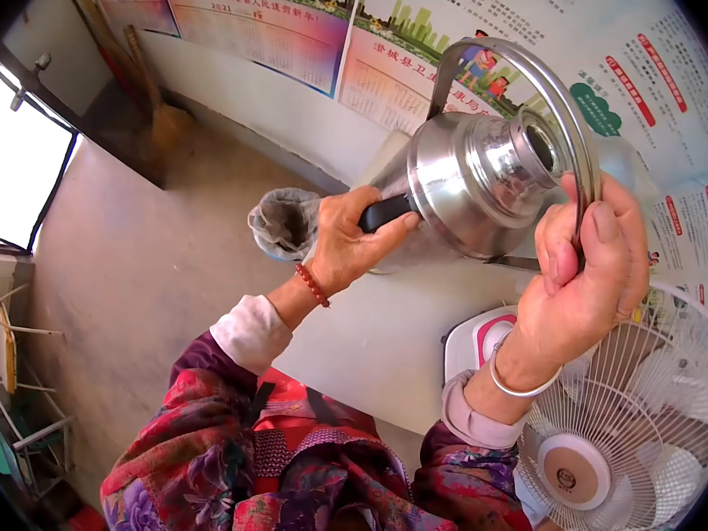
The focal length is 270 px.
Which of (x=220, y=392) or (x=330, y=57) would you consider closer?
(x=220, y=392)

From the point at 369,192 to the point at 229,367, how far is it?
217 mm

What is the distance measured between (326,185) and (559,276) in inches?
44.36

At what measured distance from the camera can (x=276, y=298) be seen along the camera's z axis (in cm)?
26.9

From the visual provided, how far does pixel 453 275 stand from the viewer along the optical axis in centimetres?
51.6

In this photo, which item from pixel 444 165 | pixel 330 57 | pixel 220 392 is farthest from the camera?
pixel 330 57

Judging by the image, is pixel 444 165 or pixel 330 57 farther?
pixel 330 57

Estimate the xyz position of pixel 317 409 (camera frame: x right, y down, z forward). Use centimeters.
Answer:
(-6.4, 25.7, 43.4)

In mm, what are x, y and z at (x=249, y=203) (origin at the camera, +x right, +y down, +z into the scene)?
(-468, -278, 1133)

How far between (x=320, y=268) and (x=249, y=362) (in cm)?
12.5

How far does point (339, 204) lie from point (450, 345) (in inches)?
15.67

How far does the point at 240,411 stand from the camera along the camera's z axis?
0.24m

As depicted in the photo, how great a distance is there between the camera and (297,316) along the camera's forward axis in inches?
10.69

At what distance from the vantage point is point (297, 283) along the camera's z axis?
267mm

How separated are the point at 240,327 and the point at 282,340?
4.8cm

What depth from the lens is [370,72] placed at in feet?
1.38

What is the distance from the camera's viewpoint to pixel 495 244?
0.719 ft

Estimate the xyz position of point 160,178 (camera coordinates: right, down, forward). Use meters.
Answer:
(-0.927, -0.416, 1.012)

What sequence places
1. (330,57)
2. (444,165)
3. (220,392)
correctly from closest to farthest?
(444,165)
(220,392)
(330,57)

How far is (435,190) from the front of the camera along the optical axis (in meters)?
0.20

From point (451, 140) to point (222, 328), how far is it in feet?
0.92

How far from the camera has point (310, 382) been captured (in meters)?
0.50

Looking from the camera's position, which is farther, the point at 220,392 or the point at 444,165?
the point at 220,392
